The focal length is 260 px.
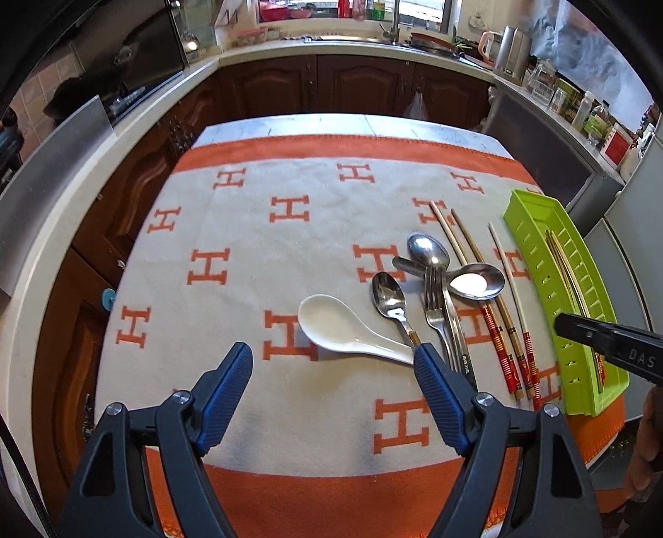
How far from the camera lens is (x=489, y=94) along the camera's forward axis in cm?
69.9

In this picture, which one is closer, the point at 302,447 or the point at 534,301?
the point at 302,447

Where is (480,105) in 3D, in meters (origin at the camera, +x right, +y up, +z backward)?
(0.655, 0.765, -0.769)

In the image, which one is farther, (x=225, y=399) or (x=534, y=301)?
(x=534, y=301)

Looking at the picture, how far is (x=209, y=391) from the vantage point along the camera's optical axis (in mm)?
78

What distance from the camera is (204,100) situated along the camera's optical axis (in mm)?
580

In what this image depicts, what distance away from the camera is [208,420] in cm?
6.7

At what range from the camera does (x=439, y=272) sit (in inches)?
9.04

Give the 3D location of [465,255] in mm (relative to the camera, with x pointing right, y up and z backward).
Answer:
(151, 28, -253)

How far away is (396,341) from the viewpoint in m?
0.209

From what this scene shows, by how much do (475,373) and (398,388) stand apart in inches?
2.97

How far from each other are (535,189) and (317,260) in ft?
1.461

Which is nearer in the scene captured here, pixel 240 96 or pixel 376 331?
pixel 376 331

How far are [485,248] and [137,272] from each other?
1.367 ft

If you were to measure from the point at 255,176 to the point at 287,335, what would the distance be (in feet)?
0.747

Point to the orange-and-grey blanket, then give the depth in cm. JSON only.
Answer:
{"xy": [249, 269], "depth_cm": 24.4}

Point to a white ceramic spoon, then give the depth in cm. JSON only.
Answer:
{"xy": [344, 331], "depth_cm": 20.5}

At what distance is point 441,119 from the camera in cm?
85.4

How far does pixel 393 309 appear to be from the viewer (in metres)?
0.220
